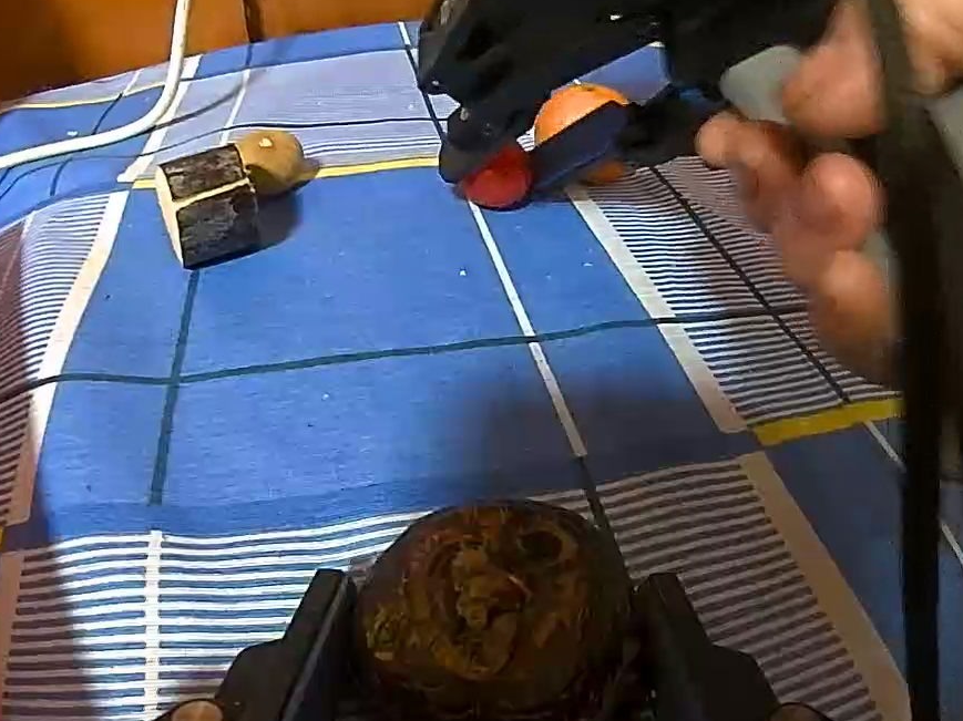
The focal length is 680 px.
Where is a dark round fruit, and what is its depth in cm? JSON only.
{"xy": [492, 622], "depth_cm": 9.5}
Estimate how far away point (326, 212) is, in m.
0.22
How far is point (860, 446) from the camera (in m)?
0.15
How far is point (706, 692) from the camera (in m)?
0.08
